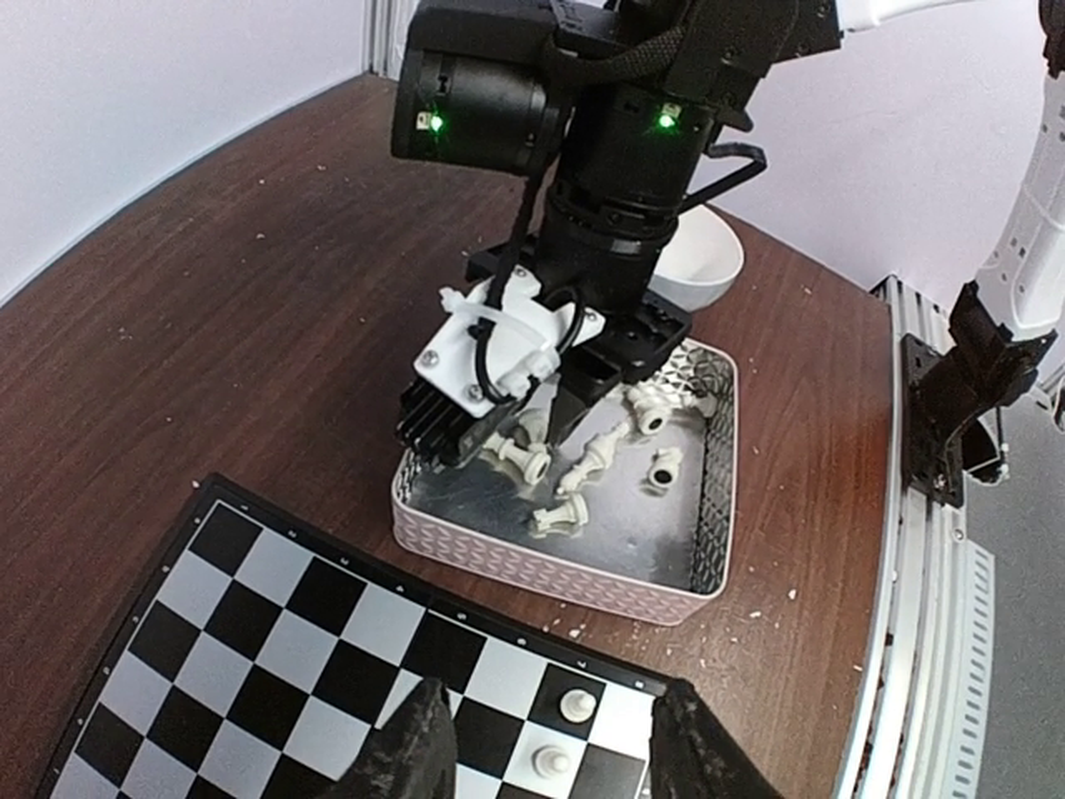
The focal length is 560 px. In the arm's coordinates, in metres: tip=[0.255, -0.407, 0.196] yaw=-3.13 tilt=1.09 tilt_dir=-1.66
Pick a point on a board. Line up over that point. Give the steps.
Board: pixel (272, 645)
Going straight down, the gripper lands at: (485, 751)
Error right in the picture ≈ -0.105 m
Error up in the picture ≈ 0.037 m
Picture right, in the arm's axes = (cos(yaw), sin(yaw)) = (cos(-3.13), sin(-3.13)) = (-1.000, -0.012)
Picture up, in the arm's axes = (-sin(yaw), cos(yaw)) = (0.012, -1.000)
Move = error right × picture right + error up × picture up = -0.105 × (-1.000, -0.012) + 0.037 × (0.012, -1.000) = (0.105, -0.036) m
Goal = tip + move = (0.255, -0.407) + (0.105, -0.036) = (0.360, -0.443) m
Distance to move = √(0.105² + (-0.036)²) = 0.111 m
Already lined up (within 0.02 m)? 0.111 ≥ 0.02, so no
